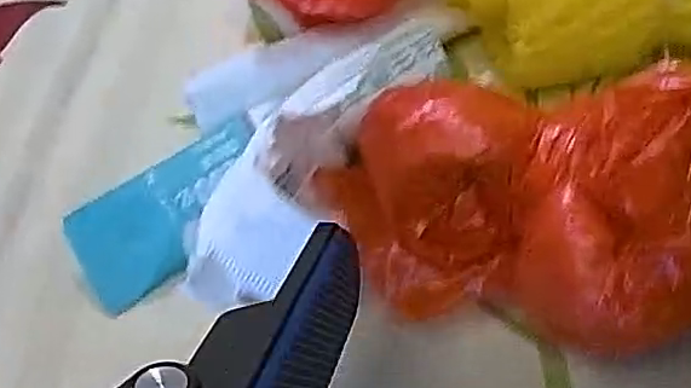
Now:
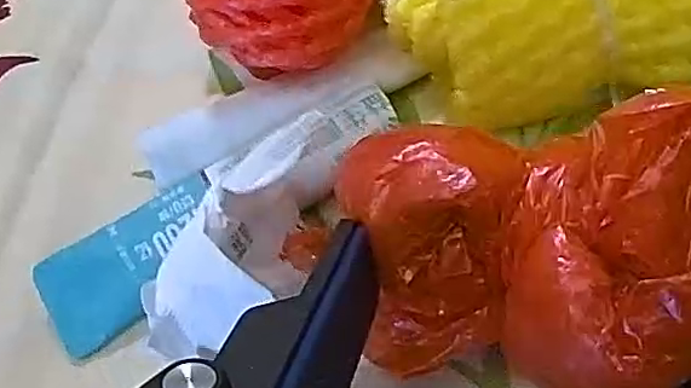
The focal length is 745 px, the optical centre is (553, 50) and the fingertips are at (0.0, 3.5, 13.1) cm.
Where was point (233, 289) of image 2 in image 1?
[285, 224]
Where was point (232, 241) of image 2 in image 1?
[281, 180]
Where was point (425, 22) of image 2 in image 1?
out of view
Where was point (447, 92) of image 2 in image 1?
[500, 44]
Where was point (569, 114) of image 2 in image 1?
[619, 71]
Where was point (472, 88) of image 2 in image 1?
[533, 38]
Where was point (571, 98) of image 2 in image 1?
[626, 54]
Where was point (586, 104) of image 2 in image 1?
[638, 62]
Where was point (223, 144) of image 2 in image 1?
[269, 88]
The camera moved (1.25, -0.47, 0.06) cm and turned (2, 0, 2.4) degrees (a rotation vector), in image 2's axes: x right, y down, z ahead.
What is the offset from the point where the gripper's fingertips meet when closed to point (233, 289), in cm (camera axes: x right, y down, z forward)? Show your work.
Same point in image 1: (285, 224)
Lens distortion: too large to triangulate
Estimated depth: about 11.7 cm
Right of the camera: about -5.6 cm
Down from the camera: about 4.2 cm
From the fingertips = (right, down, depth) - fingertips = (-5.6, 4.2, 11.7) - (0.0, 3.5, 13.1) = (-5.6, 0.7, -1.4) cm
Between the fingers? no
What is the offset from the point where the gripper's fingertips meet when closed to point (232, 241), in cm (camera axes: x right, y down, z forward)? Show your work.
Same point in image 1: (281, 180)
Lens distortion: too large to triangulate
Estimated depth: about 12.2 cm
Right of the camera: about -5.8 cm
Down from the camera: about 3.4 cm
From the fingertips = (right, down, depth) - fingertips = (-5.8, 3.4, 12.2) - (0.0, 3.5, 13.1) = (-5.8, -0.1, -0.9) cm
Between the fingers? no
